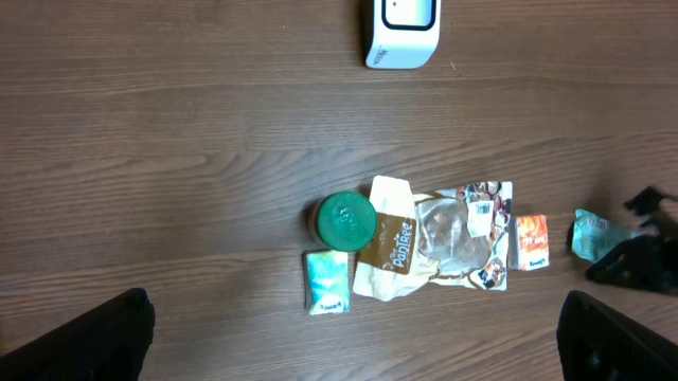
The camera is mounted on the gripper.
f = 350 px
Give me the range from the camera to the spot at pixel column 219, row 73. Give it in inches. Answer in JSON.
Answer:
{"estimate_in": 17.3}
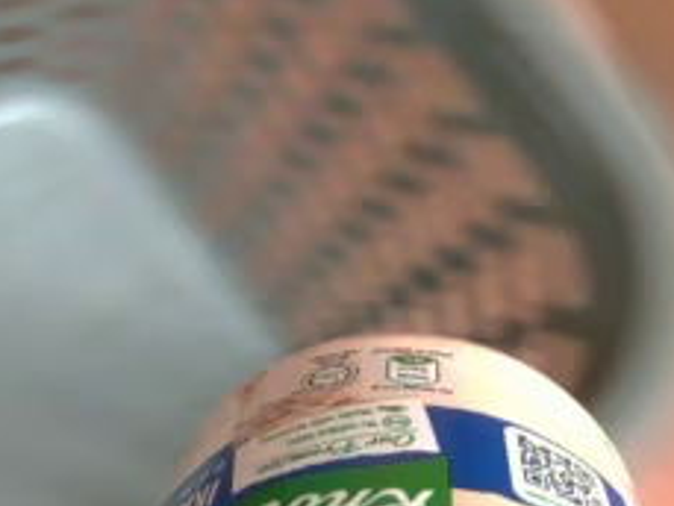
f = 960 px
Give me the range from the camera to the spot at pixel column 260, row 245. Give it in inches. Answer in JSON.
Answer:
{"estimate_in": 18.3}
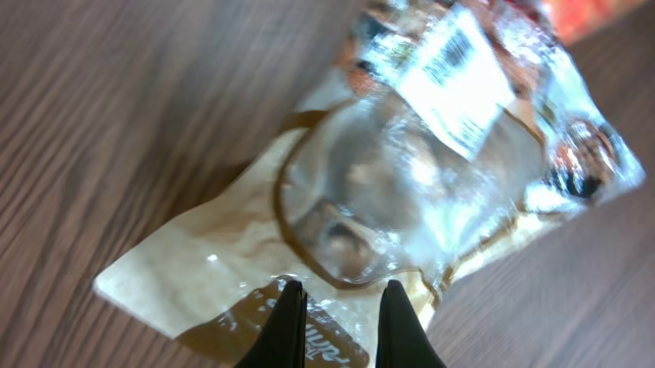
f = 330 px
Give me the range from the camera to the spot at pixel column 447, row 223. Give it in inches. Answer in JSON.
Answer:
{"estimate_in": 6.1}
